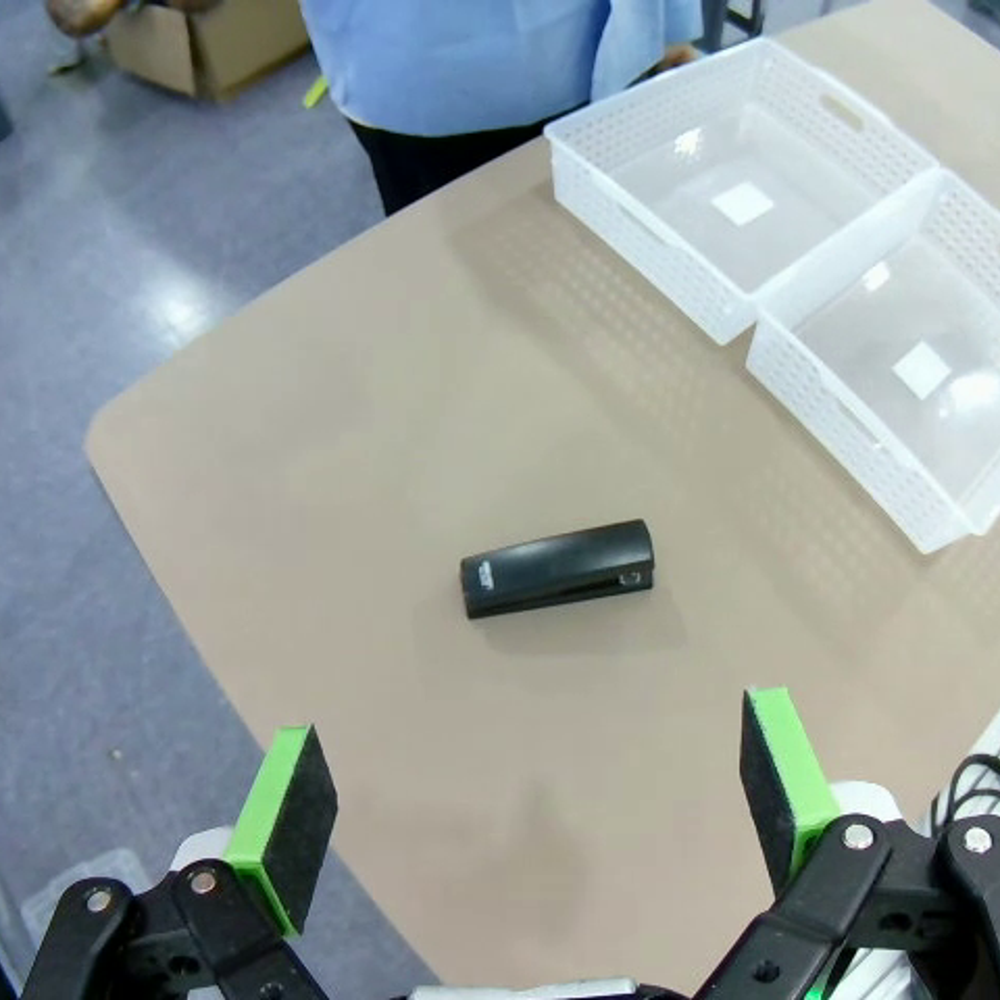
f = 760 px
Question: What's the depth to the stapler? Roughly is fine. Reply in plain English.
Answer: The camera is 43cm from the stapler.

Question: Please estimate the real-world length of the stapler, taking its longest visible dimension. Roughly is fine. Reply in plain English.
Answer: That's around 11cm.

